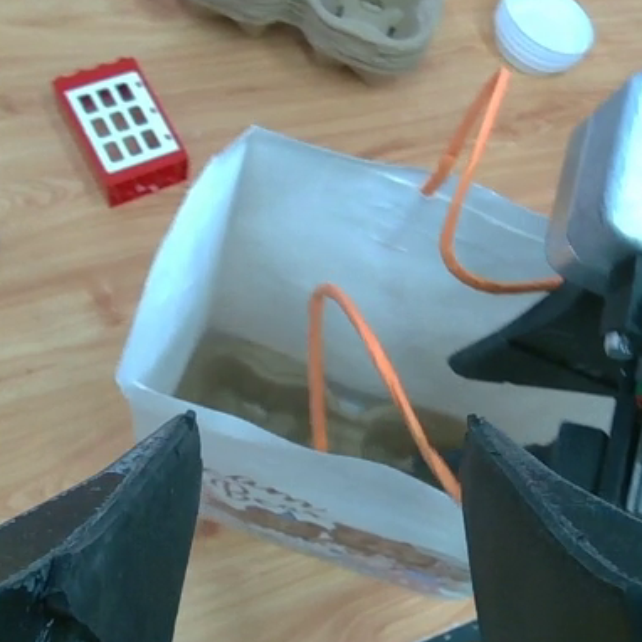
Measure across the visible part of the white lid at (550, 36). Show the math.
Actual size ≈ 8.7 cm
Opposite edges: (499, 2), (580, 56)
Size in the image = √((580 − 499)² + (56 − 2)²) = 97 px
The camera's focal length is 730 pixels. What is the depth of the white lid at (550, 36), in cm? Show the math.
Depth = focal length × actual size / size in the image = 730 × 8.7 / 97 = 65.5 cm
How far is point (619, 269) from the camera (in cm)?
14.4
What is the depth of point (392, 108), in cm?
62.1
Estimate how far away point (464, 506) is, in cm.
14.3
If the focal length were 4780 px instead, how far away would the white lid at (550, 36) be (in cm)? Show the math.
Depth = focal length × actual size / size in the image = 4780 × 8.7 / 97 = 428.7 cm
